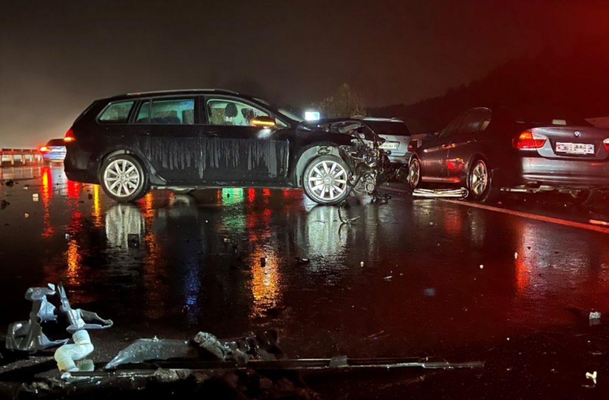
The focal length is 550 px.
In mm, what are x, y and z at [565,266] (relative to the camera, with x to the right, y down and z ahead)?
(2302, 585, 4863)

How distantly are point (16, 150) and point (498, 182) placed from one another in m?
30.9

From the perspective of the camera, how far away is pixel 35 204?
9398 millimetres

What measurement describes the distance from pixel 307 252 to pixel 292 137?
148 inches

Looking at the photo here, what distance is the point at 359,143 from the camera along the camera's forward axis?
31.6 feet

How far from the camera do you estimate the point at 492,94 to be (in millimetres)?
73750

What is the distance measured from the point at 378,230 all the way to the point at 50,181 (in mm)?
12394

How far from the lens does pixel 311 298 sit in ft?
13.1

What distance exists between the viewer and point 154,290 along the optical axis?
4164 mm

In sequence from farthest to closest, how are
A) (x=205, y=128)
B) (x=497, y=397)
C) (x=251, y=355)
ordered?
(x=205, y=128), (x=251, y=355), (x=497, y=397)

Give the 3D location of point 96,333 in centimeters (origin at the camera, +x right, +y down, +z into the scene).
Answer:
(-123, 79, 327)

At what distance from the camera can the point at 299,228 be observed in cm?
684

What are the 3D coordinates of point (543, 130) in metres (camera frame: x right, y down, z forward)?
(3.66, -1.07, 8.44)

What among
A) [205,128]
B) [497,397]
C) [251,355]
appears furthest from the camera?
[205,128]

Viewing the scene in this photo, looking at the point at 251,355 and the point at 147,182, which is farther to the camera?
the point at 147,182

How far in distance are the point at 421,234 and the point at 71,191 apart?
856cm

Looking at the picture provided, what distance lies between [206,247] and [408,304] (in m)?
2.54

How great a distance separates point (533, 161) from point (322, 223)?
11.8 ft

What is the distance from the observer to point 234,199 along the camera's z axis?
34.0 feet

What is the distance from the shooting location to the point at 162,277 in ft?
14.8

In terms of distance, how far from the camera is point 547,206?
30.1ft

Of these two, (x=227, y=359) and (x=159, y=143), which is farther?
(x=159, y=143)

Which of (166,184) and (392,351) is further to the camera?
(166,184)
